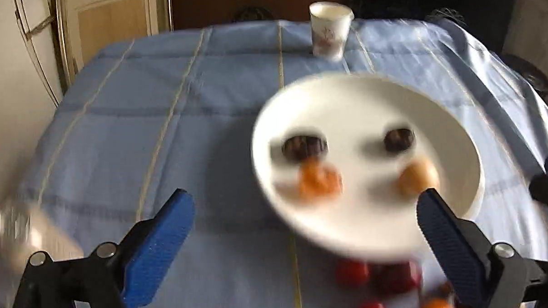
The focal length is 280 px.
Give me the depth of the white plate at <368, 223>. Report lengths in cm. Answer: 24.6 centimetres
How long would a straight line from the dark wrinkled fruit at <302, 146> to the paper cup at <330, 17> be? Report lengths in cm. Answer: 23.4 centimetres
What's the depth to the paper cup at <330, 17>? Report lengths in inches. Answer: 16.6 inches
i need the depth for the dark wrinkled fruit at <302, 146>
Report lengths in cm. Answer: 28.8 centimetres
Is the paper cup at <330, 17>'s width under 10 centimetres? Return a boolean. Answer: true
